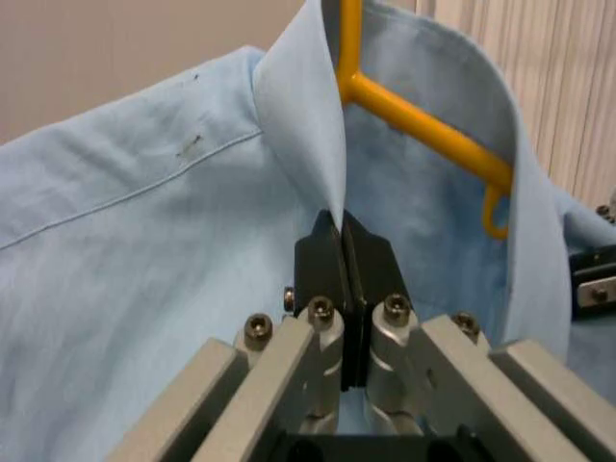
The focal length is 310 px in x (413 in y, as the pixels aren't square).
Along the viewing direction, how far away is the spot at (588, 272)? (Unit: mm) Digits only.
146
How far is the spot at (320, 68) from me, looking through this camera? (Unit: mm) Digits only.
130
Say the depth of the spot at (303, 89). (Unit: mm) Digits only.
132
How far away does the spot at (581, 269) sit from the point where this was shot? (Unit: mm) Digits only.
147
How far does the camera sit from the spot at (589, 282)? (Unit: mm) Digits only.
145
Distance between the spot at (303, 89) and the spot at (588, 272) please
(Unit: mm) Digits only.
147
